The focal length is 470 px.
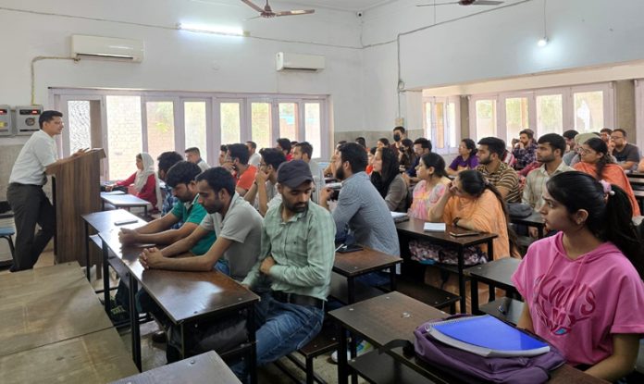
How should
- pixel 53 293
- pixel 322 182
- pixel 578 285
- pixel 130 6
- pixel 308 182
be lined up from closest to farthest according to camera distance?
pixel 578 285, pixel 308 182, pixel 53 293, pixel 322 182, pixel 130 6

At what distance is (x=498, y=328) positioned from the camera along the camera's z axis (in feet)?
4.32

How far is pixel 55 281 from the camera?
3191 millimetres

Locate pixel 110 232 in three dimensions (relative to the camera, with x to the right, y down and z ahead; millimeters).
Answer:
(-1448, 279, 3234)

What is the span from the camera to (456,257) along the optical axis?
309cm

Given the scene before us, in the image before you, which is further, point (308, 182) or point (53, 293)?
point (53, 293)

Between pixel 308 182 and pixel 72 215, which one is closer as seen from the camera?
pixel 308 182

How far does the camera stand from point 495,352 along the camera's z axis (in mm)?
1172

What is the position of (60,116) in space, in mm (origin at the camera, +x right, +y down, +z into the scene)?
(-2565, -744, 4633)

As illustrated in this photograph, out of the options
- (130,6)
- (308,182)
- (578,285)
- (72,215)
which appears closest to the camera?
(578,285)

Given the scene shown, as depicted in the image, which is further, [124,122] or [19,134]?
[124,122]

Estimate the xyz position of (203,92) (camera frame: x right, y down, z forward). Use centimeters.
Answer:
(-187, -158, 745)

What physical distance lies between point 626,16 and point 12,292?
6.55 meters

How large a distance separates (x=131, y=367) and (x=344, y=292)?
1.15m

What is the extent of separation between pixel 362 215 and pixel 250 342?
51.0 inches

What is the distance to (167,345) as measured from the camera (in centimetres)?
240

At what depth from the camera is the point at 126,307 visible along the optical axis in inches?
136

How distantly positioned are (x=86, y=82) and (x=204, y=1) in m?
2.16

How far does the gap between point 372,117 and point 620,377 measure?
788cm

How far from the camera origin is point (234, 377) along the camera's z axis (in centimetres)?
132

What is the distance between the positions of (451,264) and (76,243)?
331 cm

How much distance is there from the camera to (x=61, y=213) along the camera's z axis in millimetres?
4199

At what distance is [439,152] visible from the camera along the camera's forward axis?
10.6 m
